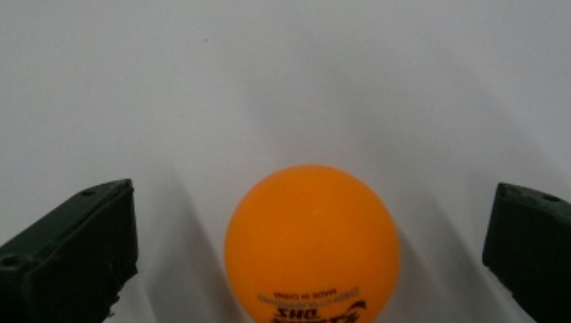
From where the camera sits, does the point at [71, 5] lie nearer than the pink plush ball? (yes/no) pink plush ball not visible
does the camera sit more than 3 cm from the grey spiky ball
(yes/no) not found
